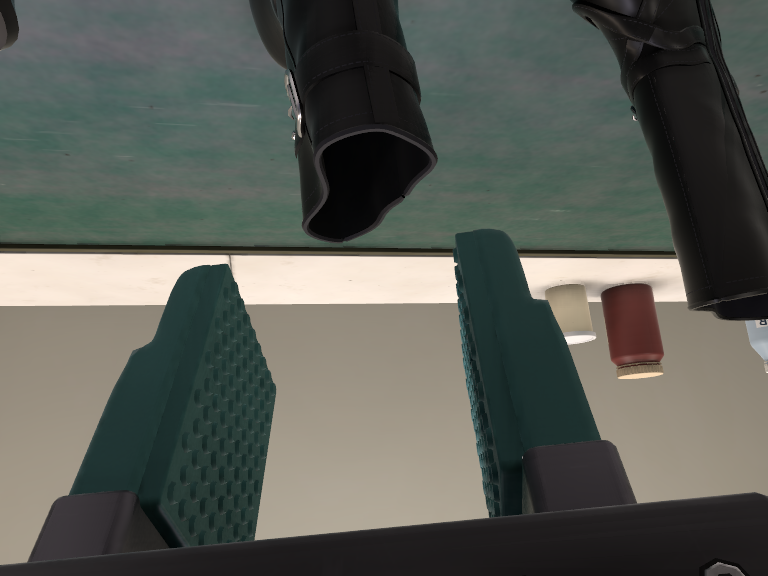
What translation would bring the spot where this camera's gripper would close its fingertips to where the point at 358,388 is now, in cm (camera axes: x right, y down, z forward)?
(-8.3, 34.4, 204.8)

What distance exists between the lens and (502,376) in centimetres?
8.8

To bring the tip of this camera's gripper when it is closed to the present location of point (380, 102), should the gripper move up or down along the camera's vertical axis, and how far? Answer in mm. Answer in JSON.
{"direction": "up", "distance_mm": 85}

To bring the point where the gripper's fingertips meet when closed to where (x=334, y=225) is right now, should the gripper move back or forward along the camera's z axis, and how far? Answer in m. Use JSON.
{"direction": "forward", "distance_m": 0.229}

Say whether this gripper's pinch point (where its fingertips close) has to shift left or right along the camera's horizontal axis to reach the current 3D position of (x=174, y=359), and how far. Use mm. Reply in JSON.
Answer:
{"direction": "left", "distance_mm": 28}

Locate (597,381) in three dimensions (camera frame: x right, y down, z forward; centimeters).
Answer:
(80.7, 35.3, 236.0)

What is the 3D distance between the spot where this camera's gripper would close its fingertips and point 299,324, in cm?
209.6

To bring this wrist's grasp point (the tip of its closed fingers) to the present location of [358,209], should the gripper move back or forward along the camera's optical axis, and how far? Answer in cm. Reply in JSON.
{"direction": "forward", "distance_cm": 22.7}

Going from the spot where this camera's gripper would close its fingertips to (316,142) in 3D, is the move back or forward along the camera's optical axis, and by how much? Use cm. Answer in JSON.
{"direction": "forward", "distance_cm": 14.6}

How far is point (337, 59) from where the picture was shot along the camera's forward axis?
0.270 meters

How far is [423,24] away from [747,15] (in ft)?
0.831

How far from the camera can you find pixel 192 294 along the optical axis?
0.370 feet

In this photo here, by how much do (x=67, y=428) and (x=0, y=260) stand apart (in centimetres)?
127.8

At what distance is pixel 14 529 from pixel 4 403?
1.246 ft

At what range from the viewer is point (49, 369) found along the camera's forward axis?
200.5cm

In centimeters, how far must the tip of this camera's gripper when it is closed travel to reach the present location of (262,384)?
2.4

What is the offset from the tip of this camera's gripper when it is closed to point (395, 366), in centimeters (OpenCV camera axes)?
(4.7, 27.3, 209.5)

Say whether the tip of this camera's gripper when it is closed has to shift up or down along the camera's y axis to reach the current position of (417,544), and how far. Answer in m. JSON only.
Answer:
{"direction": "down", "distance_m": 0.020}

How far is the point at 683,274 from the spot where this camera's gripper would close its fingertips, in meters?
0.299

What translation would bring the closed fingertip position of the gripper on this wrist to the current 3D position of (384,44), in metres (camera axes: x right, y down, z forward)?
(0.006, -0.113, 0.141)
